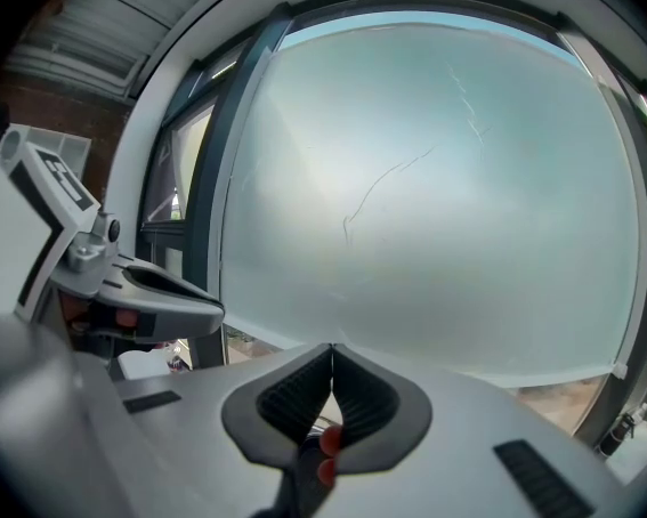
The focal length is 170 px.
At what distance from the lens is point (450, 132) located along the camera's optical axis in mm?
304

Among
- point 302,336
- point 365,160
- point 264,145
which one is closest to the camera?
point 365,160

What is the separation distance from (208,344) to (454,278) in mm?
835

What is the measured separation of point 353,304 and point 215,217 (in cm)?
54.9

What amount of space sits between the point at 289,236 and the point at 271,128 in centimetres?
40.4

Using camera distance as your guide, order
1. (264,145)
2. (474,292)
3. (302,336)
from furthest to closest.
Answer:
1. (264,145)
2. (302,336)
3. (474,292)

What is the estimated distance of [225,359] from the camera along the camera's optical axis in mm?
639

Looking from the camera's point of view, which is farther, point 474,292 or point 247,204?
point 247,204

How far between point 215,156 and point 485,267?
33.63 inches

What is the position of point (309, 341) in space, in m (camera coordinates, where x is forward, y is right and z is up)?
(0.455, -0.040, -0.232)

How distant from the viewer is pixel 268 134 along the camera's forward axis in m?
0.514

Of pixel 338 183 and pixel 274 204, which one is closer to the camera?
pixel 338 183

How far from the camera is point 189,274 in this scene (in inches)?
19.87

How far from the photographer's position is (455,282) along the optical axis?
1.032 ft

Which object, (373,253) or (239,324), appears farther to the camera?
(239,324)

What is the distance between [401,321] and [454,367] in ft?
0.627

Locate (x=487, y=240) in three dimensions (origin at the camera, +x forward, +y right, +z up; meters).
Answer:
(0.284, 0.358, 0.044)

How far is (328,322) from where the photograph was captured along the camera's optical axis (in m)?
0.432

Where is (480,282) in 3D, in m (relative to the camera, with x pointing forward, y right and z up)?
(0.292, 0.345, -0.050)

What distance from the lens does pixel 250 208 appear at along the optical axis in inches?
21.15

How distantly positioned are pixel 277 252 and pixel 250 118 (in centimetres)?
57.2

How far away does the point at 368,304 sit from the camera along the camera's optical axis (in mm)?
391

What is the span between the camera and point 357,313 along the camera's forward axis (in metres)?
0.401
